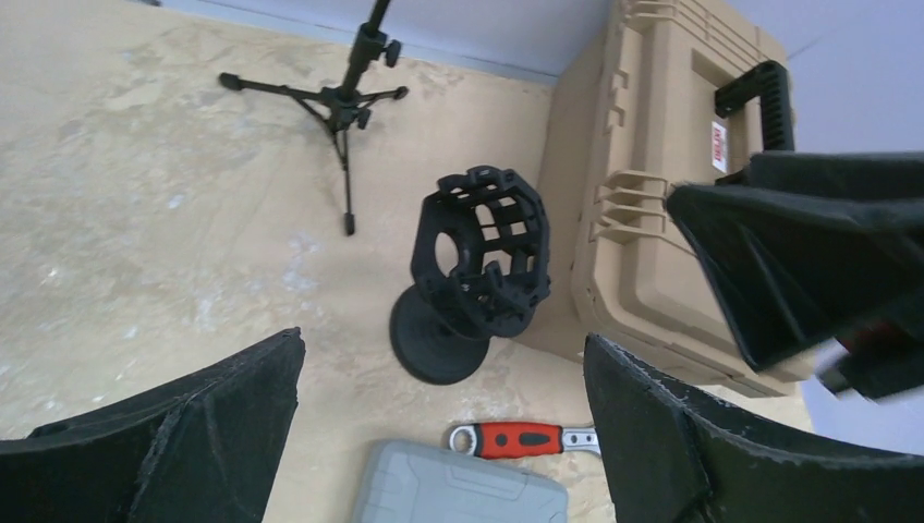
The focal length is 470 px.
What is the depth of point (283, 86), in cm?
45.0
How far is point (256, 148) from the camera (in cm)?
45.8
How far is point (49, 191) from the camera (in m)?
0.372
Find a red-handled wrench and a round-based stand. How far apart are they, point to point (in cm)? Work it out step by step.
Red-handled wrench: at (501, 440), depth ≈ 47.8 cm
Round-based stand: at (440, 356), depth ≈ 46.8 cm
Gap across the image ≈ 10.8 cm
Depth gap = 47.8 - 46.8 = 1.0 cm
Total distance = √(gap across the image² + depth gap²) = √(10.8² + 1.0²) = 10.8 cm
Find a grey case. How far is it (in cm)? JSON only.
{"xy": [428, 484], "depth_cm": 39.2}
